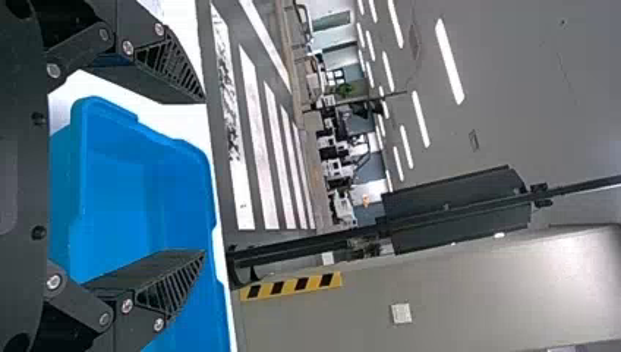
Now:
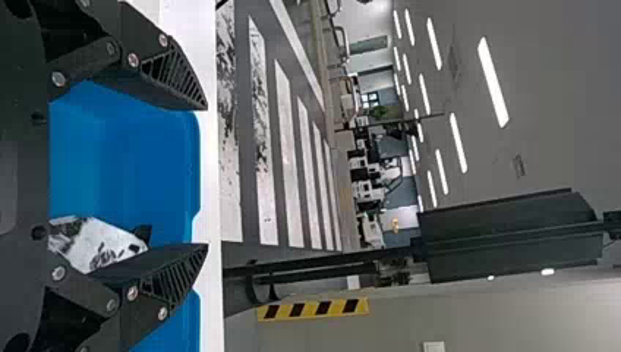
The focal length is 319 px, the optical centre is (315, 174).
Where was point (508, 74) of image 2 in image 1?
[463, 54]
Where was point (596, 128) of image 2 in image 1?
[536, 106]
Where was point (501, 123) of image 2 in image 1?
[458, 101]
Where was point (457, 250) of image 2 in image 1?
[416, 225]
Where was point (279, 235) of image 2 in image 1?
[255, 219]
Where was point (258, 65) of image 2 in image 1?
[223, 53]
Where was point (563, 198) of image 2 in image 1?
[501, 175]
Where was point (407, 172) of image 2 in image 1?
[375, 147]
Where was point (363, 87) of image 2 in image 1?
[329, 64]
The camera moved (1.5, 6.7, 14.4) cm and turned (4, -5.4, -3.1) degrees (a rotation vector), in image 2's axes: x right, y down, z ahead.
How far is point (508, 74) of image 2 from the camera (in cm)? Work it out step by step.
Same point in image 1: (463, 54)
Lens distortion: small
Corrected for the turn = (463, 54) rotated by (-4, 5.4, 3.1) degrees = (503, 83)
Shift in y = 83 - 74 = 9 px, too small to triangulate
Depth ≈ 379.7 cm
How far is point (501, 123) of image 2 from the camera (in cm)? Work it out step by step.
Same point in image 1: (458, 101)
Lens distortion: small
Corrected for the turn = (458, 101) rotated by (-4, 5.4, 3.1) degrees = (497, 130)
Shift in y = 130 - 123 = 7 px, too small to triangulate
Depth ≈ 414.5 cm
